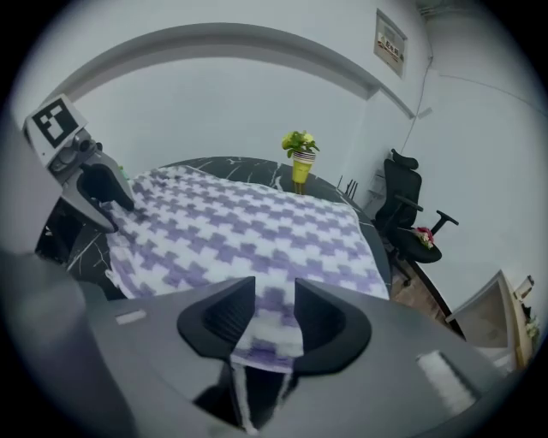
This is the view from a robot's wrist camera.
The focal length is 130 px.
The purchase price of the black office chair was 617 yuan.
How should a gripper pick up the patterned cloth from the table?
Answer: Pinch a fold or an edge of the cloth between the fingers and lift it slowly so it doesn't drag other things along.
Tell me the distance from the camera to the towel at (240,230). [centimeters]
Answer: 20.9
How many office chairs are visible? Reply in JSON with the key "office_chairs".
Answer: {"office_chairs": 1}
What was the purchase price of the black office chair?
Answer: The black office chair cost 617 yuan.
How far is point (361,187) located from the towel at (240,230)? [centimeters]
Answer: 148.5
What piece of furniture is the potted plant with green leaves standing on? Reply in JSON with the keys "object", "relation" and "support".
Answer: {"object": "potted plant", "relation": "on", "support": "table"}
